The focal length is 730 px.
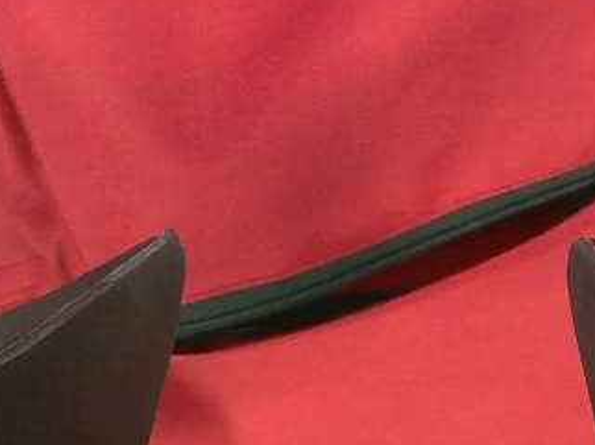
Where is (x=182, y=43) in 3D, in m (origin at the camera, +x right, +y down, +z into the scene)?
(-0.032, -0.051, 0.209)

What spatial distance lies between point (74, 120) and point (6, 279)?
0.099m

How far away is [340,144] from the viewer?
20.6 cm

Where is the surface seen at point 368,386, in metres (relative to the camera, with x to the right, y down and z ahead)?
(0.029, 0.065, 0.291)

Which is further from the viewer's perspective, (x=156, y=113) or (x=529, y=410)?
(x=529, y=410)

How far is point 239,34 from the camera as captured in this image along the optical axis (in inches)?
8.11

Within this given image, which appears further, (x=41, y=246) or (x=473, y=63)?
(x=41, y=246)

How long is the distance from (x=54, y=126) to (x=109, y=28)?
3.4cm

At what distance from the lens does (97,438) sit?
0.116m

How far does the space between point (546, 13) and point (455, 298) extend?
124mm

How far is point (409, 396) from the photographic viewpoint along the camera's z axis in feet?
0.956

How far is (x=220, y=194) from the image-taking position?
0.682ft

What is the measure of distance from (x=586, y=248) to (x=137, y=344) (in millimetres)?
83

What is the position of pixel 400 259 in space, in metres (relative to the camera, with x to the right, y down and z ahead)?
(0.032, 0.011, 0.223)

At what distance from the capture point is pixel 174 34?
20.9 cm

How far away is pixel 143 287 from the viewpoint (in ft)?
0.434

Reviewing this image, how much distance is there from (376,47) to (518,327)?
0.145 metres

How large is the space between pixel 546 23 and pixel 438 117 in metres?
0.044

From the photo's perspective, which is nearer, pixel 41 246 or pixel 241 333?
pixel 241 333

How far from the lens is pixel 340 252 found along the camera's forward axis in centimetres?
21.8

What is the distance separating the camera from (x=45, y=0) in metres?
0.215
